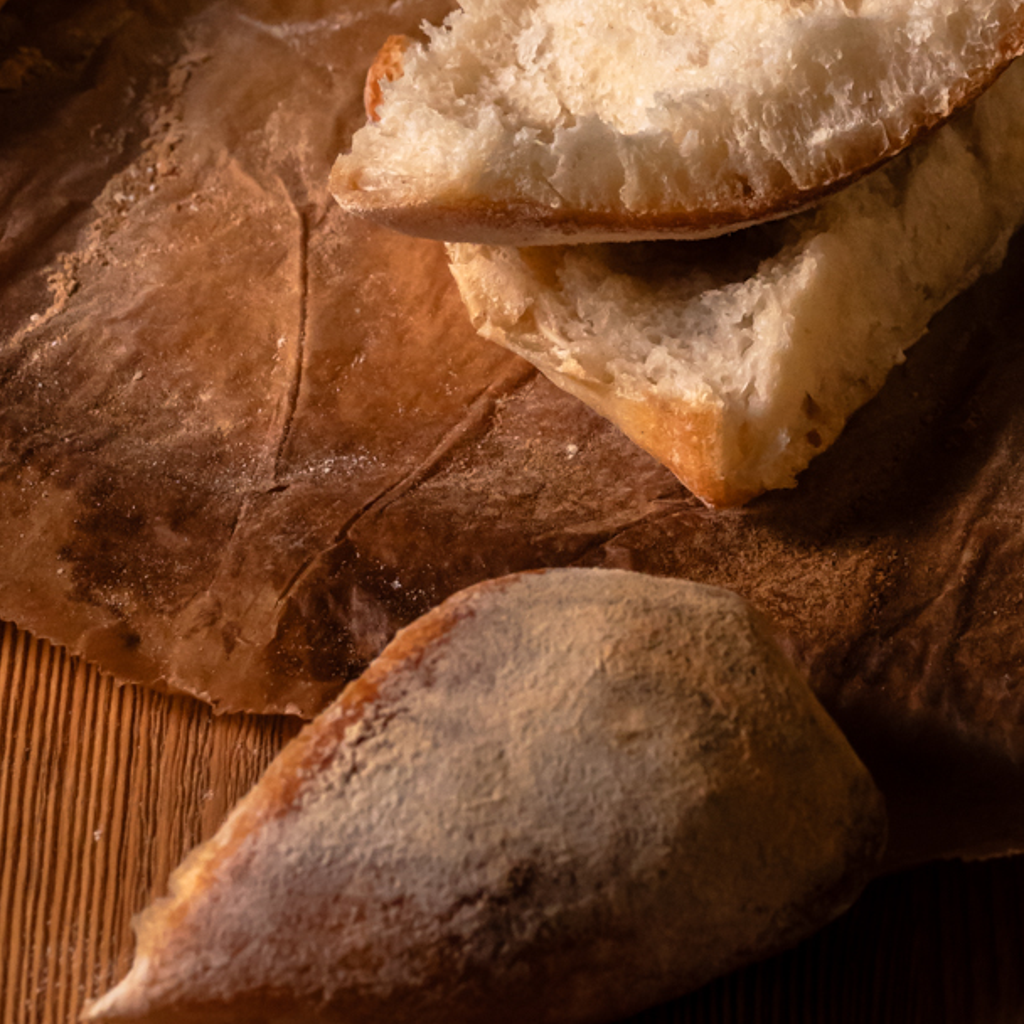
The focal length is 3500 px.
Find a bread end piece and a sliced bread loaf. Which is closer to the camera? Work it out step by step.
Bread end piece: at (517, 826), depth ≈ 39.0 cm
Sliced bread loaf: at (728, 2), depth ≈ 45.0 cm
Compare the depths: 39.0 < 45.0
Answer: bread end piece
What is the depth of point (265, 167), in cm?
49.4
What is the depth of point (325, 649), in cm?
43.8
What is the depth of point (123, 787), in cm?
43.0
